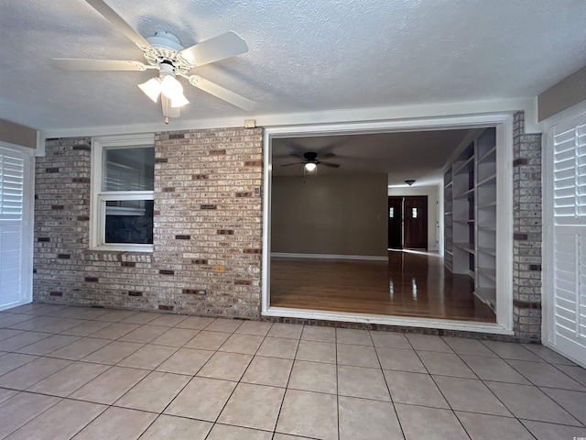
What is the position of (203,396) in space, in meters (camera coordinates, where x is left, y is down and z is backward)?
(0.56, 1.11, -1.57)

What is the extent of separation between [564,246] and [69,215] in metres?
5.28

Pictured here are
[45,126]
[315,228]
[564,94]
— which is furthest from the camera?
[315,228]

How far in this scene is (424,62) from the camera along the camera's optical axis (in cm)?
180

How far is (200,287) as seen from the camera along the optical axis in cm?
288

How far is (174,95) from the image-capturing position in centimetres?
163

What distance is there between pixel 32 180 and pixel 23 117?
2.70 ft

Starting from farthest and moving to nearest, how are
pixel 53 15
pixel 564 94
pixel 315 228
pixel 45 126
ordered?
pixel 315 228, pixel 45 126, pixel 564 94, pixel 53 15

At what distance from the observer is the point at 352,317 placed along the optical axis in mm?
2652

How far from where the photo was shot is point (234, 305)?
2.81 metres

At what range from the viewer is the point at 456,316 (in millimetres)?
2650

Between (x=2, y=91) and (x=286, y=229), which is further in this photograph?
(x=286, y=229)

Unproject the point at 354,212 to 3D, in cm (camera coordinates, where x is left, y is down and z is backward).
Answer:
(-175, -22, -709)

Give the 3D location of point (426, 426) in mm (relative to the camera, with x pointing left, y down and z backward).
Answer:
(-723, 1121, -1359)

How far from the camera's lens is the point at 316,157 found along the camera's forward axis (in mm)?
4957

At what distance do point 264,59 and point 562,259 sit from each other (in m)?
2.90

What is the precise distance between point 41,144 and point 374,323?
15.3 feet

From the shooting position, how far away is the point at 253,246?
2795 millimetres

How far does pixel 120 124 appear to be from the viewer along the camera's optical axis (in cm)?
306

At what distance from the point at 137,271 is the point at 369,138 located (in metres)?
3.77

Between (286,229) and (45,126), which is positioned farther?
(286,229)

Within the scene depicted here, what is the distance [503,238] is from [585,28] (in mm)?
1661
